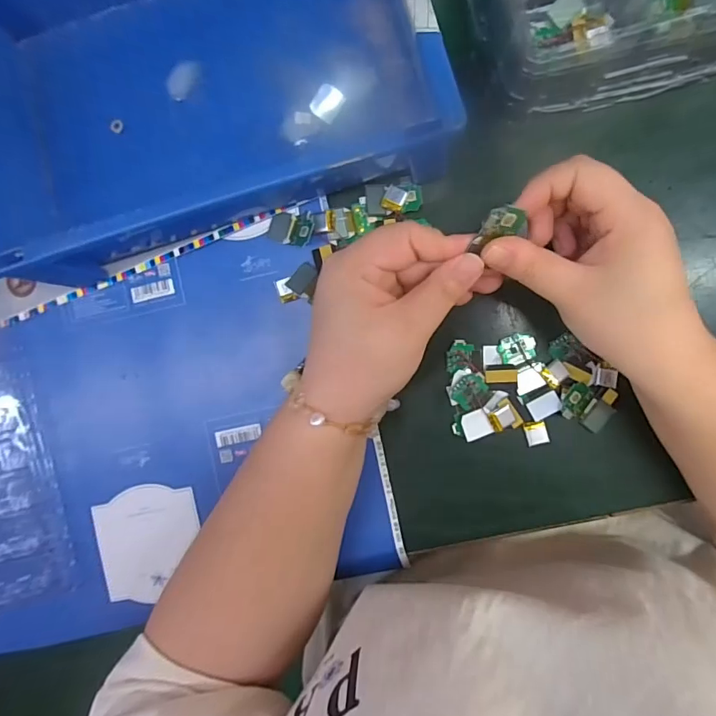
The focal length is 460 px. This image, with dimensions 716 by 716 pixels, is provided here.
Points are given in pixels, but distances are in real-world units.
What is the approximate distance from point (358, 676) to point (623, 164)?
0.335m

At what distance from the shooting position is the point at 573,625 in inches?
8.12

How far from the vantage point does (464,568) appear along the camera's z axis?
320 millimetres

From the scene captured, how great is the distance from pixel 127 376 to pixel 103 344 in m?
0.029

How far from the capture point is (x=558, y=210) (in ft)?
0.778

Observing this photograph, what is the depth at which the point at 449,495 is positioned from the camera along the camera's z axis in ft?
1.063

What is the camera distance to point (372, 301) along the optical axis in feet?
0.757

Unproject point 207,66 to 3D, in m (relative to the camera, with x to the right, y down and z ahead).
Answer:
(-0.105, -0.211, 0.328)

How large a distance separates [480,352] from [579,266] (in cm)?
10.7

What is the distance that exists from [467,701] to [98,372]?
1.029 ft

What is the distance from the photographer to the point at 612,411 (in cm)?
29.6

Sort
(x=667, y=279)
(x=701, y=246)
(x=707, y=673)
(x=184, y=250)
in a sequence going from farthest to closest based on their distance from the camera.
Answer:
1. (x=184, y=250)
2. (x=701, y=246)
3. (x=667, y=279)
4. (x=707, y=673)

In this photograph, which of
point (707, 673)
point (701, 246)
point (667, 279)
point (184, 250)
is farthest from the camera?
point (184, 250)

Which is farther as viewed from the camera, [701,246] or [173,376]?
[173,376]

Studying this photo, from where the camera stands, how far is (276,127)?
314mm

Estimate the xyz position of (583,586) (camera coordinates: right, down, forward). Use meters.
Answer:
(0.116, 0.114, 0.231)

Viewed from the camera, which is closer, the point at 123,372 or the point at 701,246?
the point at 701,246

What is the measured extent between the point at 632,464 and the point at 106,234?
0.360 meters

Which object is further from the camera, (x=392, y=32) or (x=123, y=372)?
(x=123, y=372)

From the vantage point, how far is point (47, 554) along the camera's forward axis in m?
0.377

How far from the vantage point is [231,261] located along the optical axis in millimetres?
340

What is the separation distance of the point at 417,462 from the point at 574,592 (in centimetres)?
12.8

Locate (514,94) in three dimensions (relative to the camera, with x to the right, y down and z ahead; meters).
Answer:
(0.100, -0.167, 0.265)
